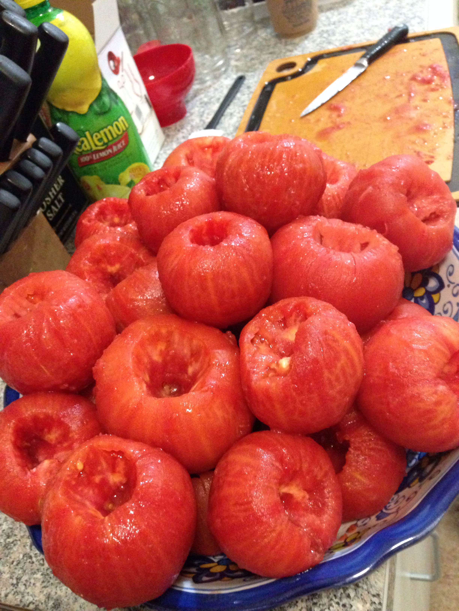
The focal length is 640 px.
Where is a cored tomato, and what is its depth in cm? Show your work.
Position in the image: (118, 522)
Edge pixels: (106, 607), (130, 440)
Size in the image = √((130 − 106)² + (607 − 440)²) = 169 px
Actual size ≈ 7.6 cm
Depth = focal length × actual size / size in the image = 640 × 7.6 / 169 = 28.8 cm
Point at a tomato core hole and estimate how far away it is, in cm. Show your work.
Position in the image: (169, 365)
Edge pixels: (136, 368), (203, 361)
Size in the image = √((203 − 136)² + (368 − 361)²) = 67 px
Actual size ≈ 3.5 cm
Depth = focal length × actual size / size in the image = 640 × 3.5 / 67 = 33.4 cm
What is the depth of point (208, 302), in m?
0.33
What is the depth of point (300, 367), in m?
0.30
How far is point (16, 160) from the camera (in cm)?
41.0
